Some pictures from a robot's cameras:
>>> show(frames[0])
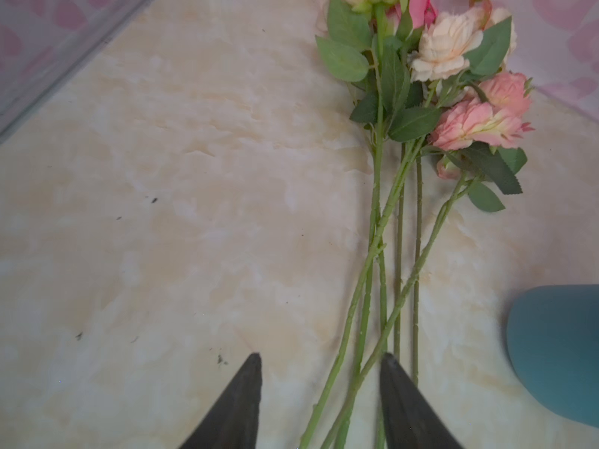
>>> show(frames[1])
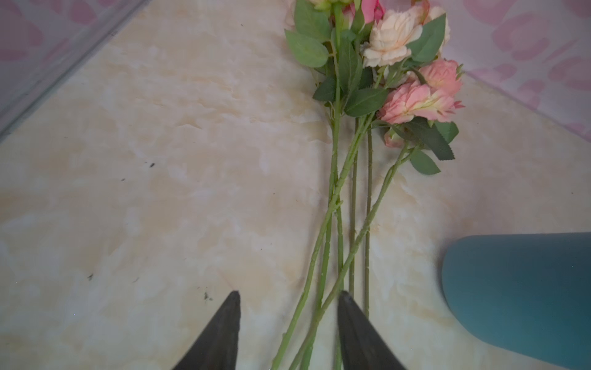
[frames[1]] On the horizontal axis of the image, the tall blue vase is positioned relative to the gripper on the right.
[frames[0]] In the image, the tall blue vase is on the right.
